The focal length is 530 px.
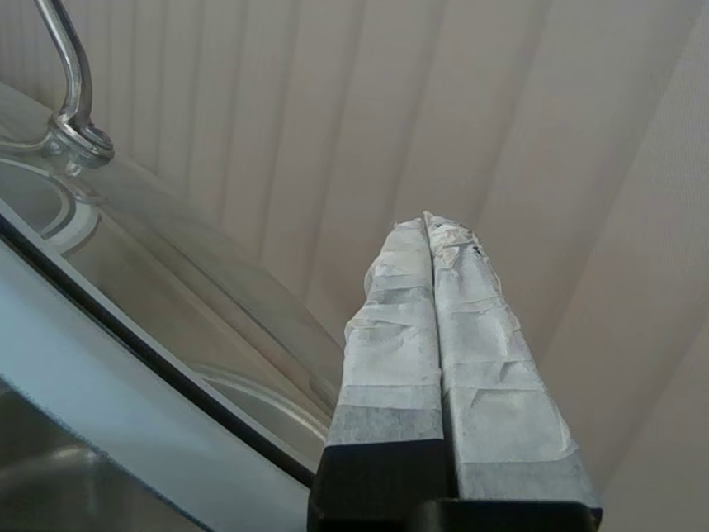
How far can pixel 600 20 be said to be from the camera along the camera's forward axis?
0.914ft

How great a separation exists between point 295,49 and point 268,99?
5.4 cm

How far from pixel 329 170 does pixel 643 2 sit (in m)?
0.254

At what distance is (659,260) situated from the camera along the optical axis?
280 mm

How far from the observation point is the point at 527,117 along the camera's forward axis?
0.317m

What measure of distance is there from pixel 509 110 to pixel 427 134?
0.211ft

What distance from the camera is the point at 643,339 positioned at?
293mm

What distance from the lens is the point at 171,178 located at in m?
0.624

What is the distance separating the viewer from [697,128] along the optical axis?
10.11 inches

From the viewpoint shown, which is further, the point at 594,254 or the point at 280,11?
the point at 280,11

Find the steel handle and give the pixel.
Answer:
[77, 70]

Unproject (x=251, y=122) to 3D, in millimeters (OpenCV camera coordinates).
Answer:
(-97, -135, 501)

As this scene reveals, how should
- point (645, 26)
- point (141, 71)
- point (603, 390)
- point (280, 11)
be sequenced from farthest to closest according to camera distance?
point (141, 71) > point (280, 11) > point (603, 390) > point (645, 26)

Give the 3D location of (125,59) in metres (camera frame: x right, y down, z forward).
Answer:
(-0.277, -0.250, 0.650)

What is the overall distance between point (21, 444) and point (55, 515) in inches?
2.16

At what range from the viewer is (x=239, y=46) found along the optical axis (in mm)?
491

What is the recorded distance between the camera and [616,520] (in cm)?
32.7
